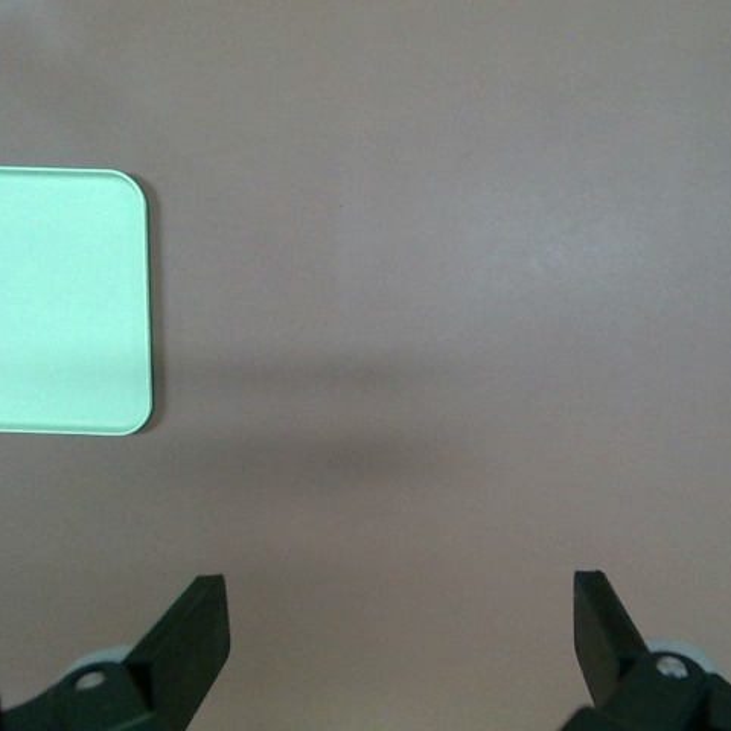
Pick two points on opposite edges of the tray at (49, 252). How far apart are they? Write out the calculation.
True size ≈ 26.8 cm
Edges: (51, 169), (51, 433)
Size in pixels = 433 - 169 = 264 px
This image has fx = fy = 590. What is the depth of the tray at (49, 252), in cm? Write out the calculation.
Distance = focal length * true size / size in pixels = 590 * 26.8 / 264 = 59.9 cm
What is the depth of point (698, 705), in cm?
9.5
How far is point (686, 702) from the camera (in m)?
0.095
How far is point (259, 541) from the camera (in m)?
0.627
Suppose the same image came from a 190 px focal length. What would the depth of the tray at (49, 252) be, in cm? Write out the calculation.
Distance = focal length * true size / size in pixels = 190 * 26.8 / 264 = 19.3 cm
